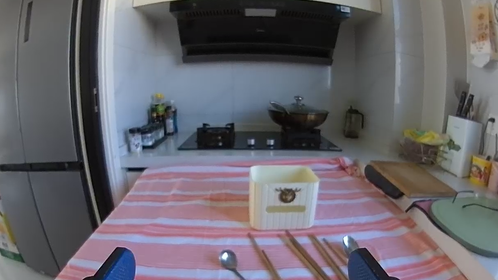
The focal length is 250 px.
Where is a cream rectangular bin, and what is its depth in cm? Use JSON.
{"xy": [282, 192], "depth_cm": 57.4}
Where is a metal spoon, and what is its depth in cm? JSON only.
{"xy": [227, 258], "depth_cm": 48.2}
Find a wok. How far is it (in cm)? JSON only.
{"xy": [296, 116], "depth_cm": 114.6}
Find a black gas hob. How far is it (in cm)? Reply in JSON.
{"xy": [209, 138], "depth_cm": 124.3}
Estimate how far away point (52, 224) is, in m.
1.11
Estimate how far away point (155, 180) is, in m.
0.92
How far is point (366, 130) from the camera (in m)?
1.33
